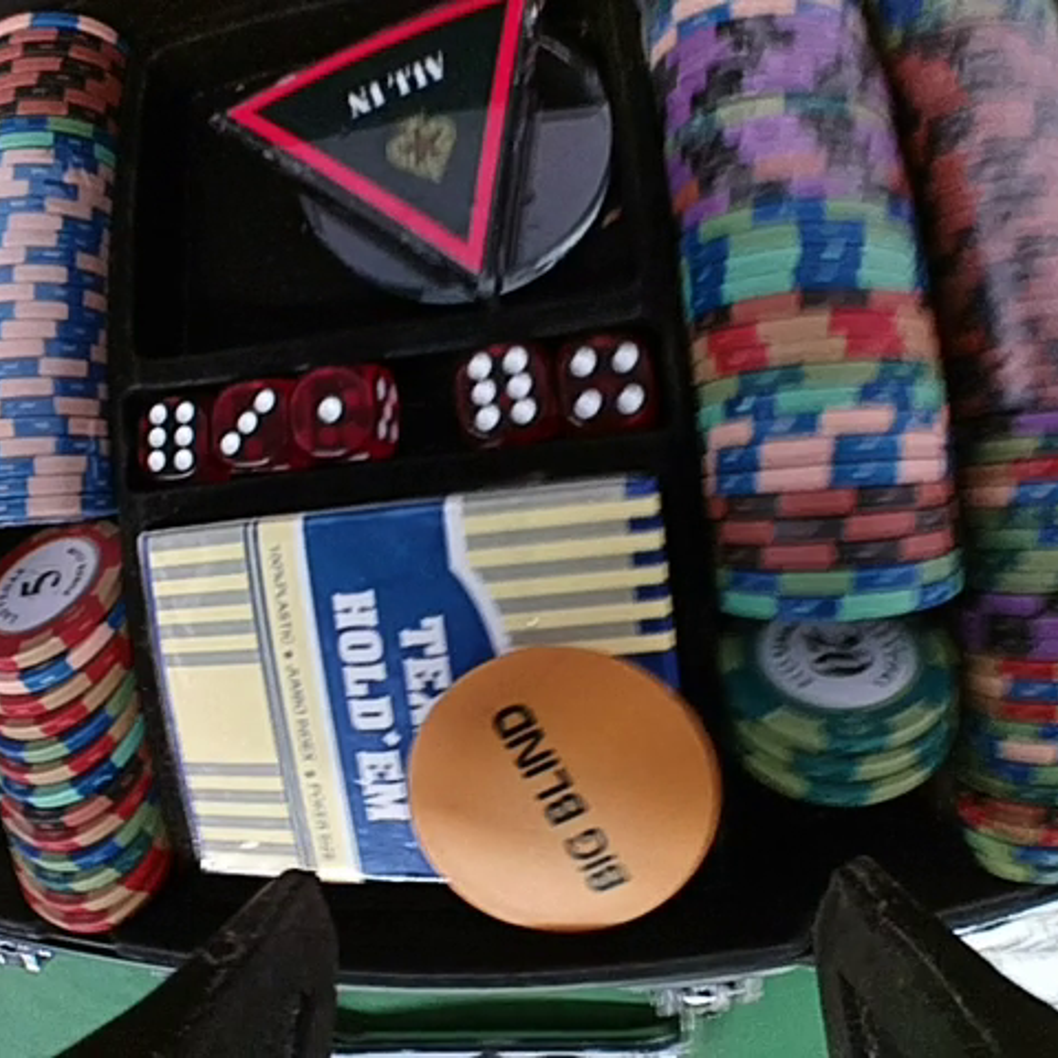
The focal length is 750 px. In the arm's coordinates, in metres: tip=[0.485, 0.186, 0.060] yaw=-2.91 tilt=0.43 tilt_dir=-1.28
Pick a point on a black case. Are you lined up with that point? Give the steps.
Black case: pixel (225, 296)
Where the gripper would land: (578, 856)
Gap right in the image ≈ -0.069 m
Gap up in the image ≈ 0.099 m
Image right, in the arm's axes = (cos(yaw), sin(yaw)) = (cos(-2.91), sin(-2.91)) = (-0.973, -0.230)
Image up, in the arm's axes = (-sin(yaw), cos(yaw)) = (0.230, -0.973)
Move = gap right * image right + gap up * image up = -0.069 * (-0.973, -0.230) + 0.099 * (0.230, -0.973) = (0.090, -0.080) m
New position = tip + move = (0.485, 0.186) + (0.090, -0.080) = (0.575, 0.106) m
Length of the move = sqrt(0.090^2 + (-0.080)^2) = 0.120 m
Lined up (within 0.02 m)? 0.120 >= 0.02, so no
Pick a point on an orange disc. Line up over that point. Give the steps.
Orange disc: pixel (565, 772)
Where the gripper would land: (578, 856)
Gap right in the image ≈ -0.002 m
Gap up in the image ≈ 0.014 m
Image right, in the arm's axes = (cos(yaw), sin(yaw)) = (cos(-2.91), sin(-2.91)) = (-0.973, -0.230)
Image up, in the arm's axes = (-sin(yaw), cos(yaw)) = (0.230, -0.973)
Move = gap right * image right + gap up * image up = -0.002 * (-0.973, -0.230) + 0.014 * (0.230, -0.973) = (0.005, -0.013) m
New position = tip + move = (0.485, 0.186) + (0.005, -0.013) = (0.490, 0.173) m
Length of the move = sqrt(0.005^2 + (-0.013)^2) = 0.014 m
Lined up before the move (within 0.02 m)? 0.014 < 0.02, so yes
